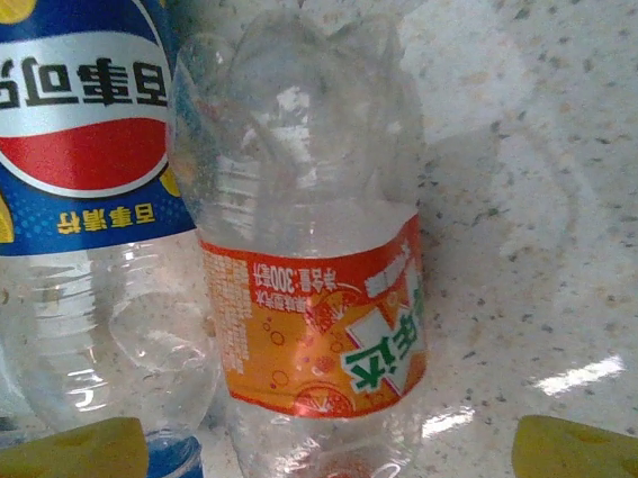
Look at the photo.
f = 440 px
Operator: Which way does the blue label near (x=65, y=84) travel if it's shoved outward, away from the photo's middle, right or left?
Robot: left
Operator: Taking horizontal pixel position as a number rising toward the right, does the plastic bottle near (x=308, y=230) score lower than the blue label near (x=65, y=84)?
Robot: no
